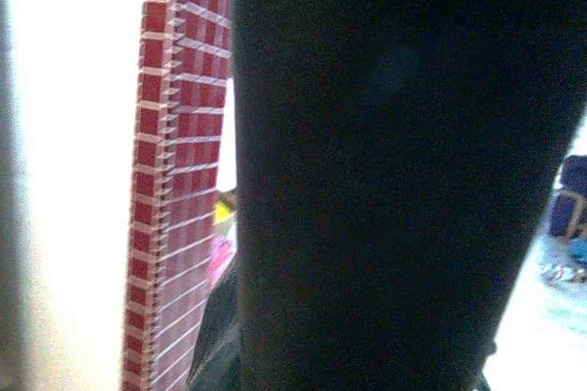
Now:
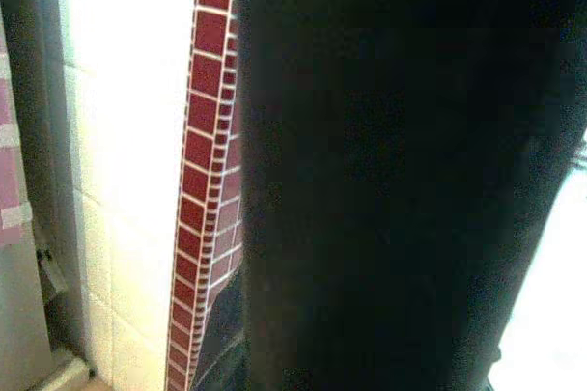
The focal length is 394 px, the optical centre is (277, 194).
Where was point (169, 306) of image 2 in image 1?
[119, 381]
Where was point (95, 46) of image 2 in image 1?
[49, 164]
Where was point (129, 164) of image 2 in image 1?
[80, 258]
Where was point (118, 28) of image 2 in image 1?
[70, 150]
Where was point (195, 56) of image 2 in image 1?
[135, 173]
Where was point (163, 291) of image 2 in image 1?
[113, 367]
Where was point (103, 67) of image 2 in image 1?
[56, 179]
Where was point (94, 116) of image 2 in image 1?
[46, 219]
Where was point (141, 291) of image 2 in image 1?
[92, 371]
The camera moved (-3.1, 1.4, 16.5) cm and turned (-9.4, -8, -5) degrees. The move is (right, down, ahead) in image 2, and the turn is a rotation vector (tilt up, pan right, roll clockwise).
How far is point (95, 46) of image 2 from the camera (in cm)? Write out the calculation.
Same point in image 1: (49, 164)
Lens distortion: small
Without the rotation = (49, 164) rotated by (9.4, 8, 5) degrees = (118, 85)
Parallax in y = 85 - 46 = 39 px
Pixels from centre = 85 - 194 = -109 px
Depth = (focal length × move down - pixels from centre × move ahead) / parallax = (394 × 1.4 - (-109) × 16.5) / 39 = (551.6 - (-1798.5)) / 39 = 2350.1 / 39 = 60.3 cm
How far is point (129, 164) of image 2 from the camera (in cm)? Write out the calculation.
Same point in image 1: (80, 258)
Lens distortion: small
Without the rotation = (80, 258) rotated by (9.4, 8, 5) degrees = (144, 177)
Parallax in x = 144 - 129 = 15 px
Pixels from centre = 144 - 277 = -133 px
Depth = (focal length × move right - pixels from centre × move ahead) / parallax = (394 × (-3.1) - (-133) × 16.5) / 15 = (-1221.4 - (-2194.5)) / 15 = 973.1 / 15 = 64.9 cm
